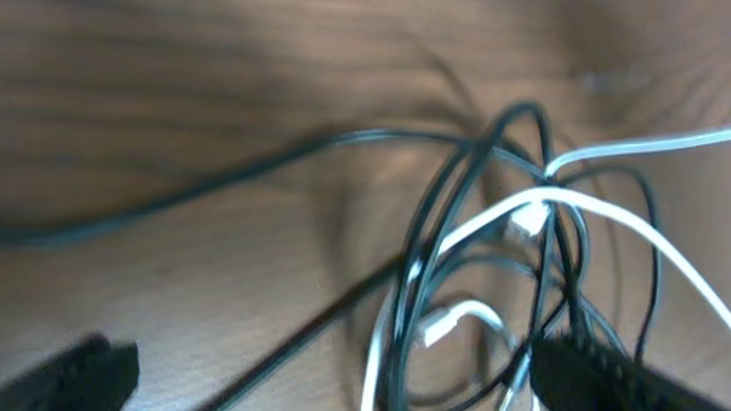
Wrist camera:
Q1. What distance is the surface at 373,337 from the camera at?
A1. about 192 millimeters

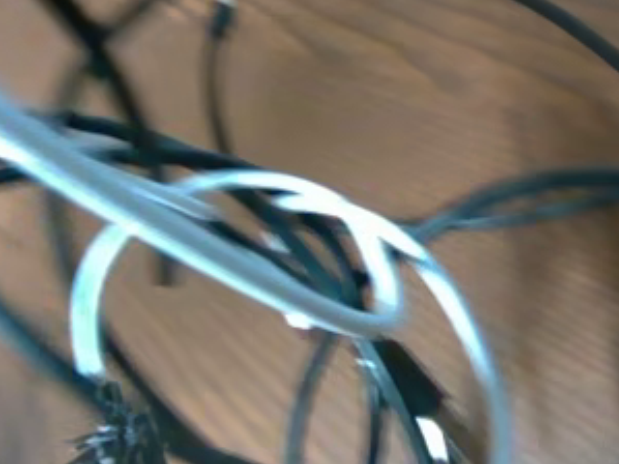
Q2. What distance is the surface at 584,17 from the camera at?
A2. about 253 millimeters

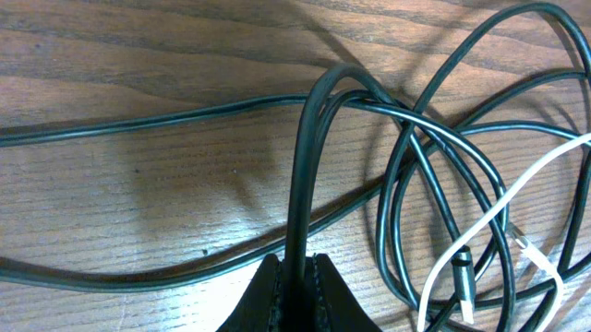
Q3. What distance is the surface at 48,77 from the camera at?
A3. about 107 millimeters

